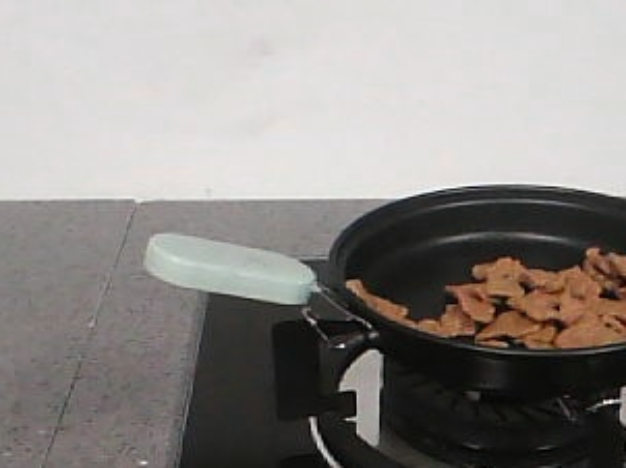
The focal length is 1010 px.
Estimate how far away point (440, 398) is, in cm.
43.6
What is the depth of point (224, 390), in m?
0.503
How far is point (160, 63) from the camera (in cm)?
65.8
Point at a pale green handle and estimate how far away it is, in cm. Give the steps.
Position in the image: (200, 264)
Opposite edges: (144, 253), (315, 285)
Apparent size = √((315 - 144)² + (285 - 253)²) = 174 px
Actual size ≈ 6.4 cm
Depth = focal length · actual size / apparent size = 1010 · 6.4 / 174 = 37.1 cm
